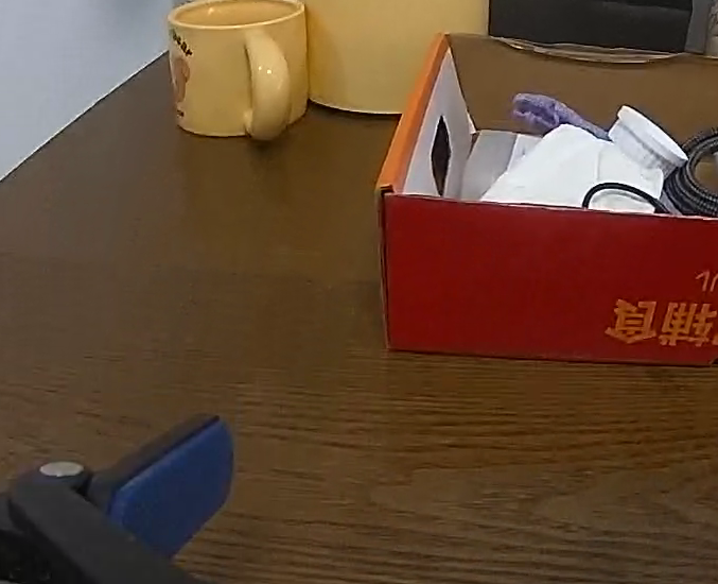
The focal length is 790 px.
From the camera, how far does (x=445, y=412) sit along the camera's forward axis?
11.38 inches

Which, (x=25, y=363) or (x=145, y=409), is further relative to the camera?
(x=25, y=363)

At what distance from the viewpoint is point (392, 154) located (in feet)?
1.013

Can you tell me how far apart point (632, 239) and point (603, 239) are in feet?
0.034

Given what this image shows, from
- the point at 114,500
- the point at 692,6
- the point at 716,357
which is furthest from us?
the point at 692,6

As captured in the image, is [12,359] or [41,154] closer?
[12,359]

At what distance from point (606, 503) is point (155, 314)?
20.9 cm

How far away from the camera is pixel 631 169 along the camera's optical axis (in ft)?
1.119

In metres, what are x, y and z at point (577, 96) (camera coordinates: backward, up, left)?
(-0.468, 0.121, -0.134)

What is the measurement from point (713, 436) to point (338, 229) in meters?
0.216

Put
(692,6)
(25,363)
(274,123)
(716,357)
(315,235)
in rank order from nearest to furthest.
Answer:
(716,357) < (25,363) < (315,235) < (274,123) < (692,6)

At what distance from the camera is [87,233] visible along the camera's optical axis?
416 millimetres

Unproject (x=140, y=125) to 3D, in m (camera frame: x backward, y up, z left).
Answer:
(-0.542, 0.114, 0.158)

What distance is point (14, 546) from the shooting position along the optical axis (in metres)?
0.088

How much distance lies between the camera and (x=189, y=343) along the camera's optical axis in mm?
333

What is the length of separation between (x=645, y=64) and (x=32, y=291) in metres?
0.371

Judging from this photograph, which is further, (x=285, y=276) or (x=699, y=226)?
(x=285, y=276)

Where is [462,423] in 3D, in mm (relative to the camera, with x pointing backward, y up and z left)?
(-284, -48, -37)

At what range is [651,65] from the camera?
44.7cm

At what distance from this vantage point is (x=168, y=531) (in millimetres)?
120

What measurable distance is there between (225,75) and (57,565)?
44.4 cm

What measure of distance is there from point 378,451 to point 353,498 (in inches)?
0.89

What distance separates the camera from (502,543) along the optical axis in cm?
23.7
